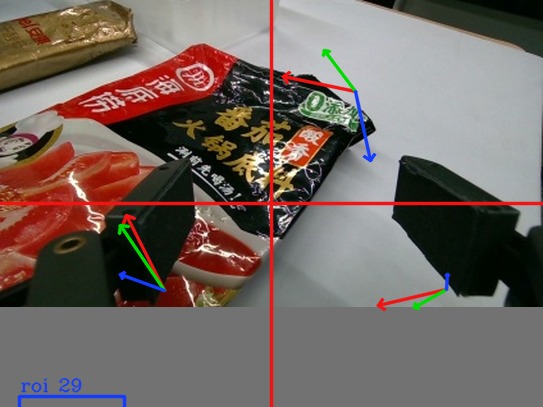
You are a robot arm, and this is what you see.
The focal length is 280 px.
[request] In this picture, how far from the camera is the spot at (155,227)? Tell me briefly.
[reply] Depth: 6.6 cm.
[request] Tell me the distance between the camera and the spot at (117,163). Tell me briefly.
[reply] Somewhere near 11.9 cm.
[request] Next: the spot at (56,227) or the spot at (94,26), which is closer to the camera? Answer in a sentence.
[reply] That's the spot at (56,227).
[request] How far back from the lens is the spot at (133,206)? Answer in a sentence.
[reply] I'd say 6.5 cm.
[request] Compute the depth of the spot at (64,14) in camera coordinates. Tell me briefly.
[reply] Approximately 22.9 cm.
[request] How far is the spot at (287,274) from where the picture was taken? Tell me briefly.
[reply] Depth: 13.3 cm.
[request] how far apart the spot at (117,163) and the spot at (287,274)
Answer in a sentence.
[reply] They're about 9.3 cm apart.
